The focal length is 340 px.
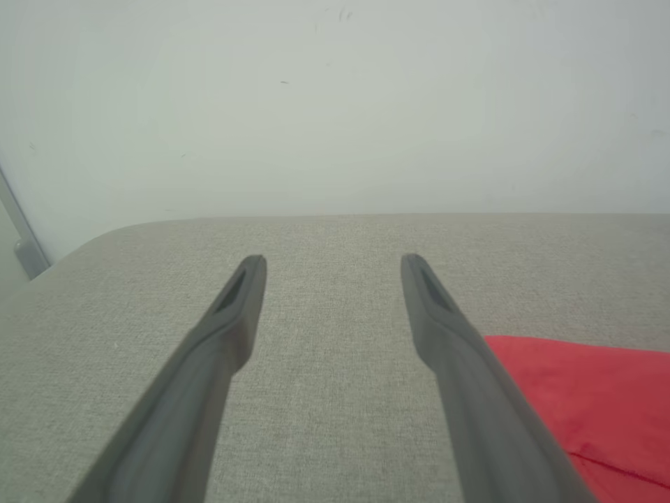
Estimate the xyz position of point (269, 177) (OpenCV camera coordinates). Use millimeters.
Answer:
(-129, -142, 656)

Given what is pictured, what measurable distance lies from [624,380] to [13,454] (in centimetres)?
38.4

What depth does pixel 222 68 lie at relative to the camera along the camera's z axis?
559 mm

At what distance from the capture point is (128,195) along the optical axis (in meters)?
0.70

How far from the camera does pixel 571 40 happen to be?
49.6 centimetres

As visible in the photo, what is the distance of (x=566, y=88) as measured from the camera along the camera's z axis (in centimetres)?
53.2

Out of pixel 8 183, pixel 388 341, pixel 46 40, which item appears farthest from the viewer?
pixel 8 183

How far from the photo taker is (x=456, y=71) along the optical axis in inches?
21.01

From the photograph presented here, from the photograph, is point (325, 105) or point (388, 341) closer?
point (388, 341)

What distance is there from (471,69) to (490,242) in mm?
328

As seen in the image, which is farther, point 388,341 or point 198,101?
point 198,101

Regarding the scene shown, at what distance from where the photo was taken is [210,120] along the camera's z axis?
608 millimetres

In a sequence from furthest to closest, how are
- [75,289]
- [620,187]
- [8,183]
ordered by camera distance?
[8,183]
[620,187]
[75,289]

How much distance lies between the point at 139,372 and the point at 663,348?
38.5 cm

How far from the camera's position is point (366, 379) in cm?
23.4

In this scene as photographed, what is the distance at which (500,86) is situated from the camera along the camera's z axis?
540 mm

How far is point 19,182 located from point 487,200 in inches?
37.94

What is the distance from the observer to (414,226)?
0.43 metres

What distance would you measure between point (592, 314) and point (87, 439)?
375mm

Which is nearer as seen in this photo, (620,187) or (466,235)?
(466,235)

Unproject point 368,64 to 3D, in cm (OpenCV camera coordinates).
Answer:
(5.4, -30.3, 53.9)

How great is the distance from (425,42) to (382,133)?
15.6cm

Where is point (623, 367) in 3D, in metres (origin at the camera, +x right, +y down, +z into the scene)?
(0.182, 0.074, 0.205)
